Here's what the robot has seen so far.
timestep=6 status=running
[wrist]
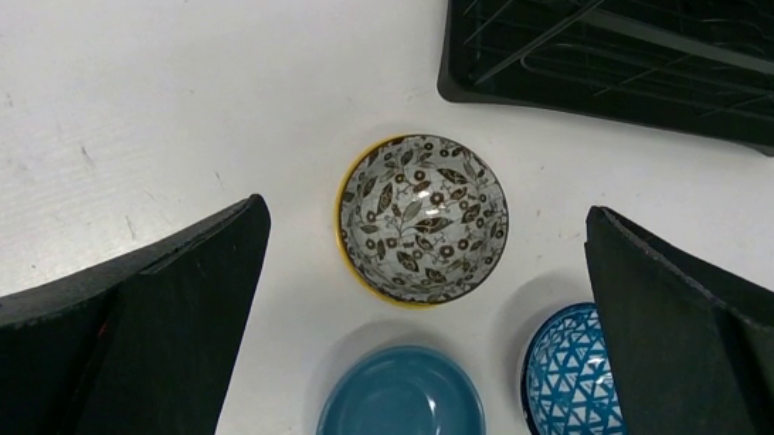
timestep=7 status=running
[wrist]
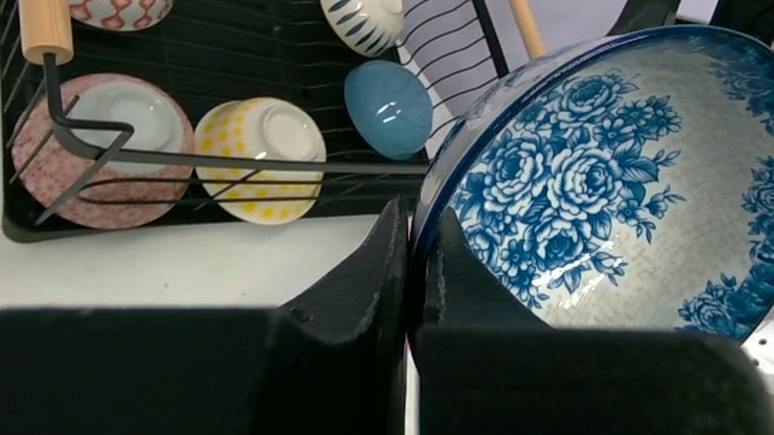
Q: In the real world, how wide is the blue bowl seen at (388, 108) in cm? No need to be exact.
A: 11
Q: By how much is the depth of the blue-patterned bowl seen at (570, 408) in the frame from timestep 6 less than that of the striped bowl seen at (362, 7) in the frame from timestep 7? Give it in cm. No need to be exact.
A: 21
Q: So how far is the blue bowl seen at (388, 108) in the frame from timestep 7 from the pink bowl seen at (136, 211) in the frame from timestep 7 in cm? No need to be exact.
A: 27
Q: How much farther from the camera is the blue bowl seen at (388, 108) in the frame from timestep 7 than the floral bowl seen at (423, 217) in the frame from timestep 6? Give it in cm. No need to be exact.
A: 16
